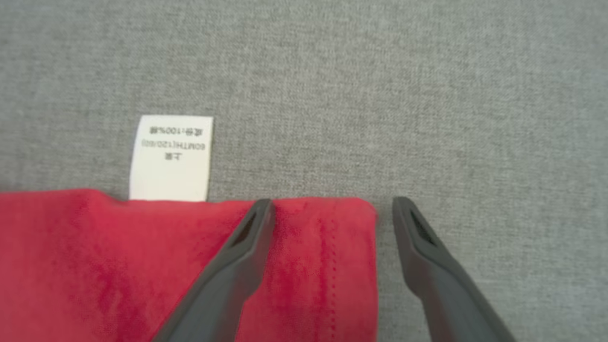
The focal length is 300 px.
measured depth of the small white printed care tag at <171, 159>: 109 mm
d(the small white printed care tag at <171, 159>, pixel <274, 190>): 38 mm
depth at pixel <348, 210>: 100 mm
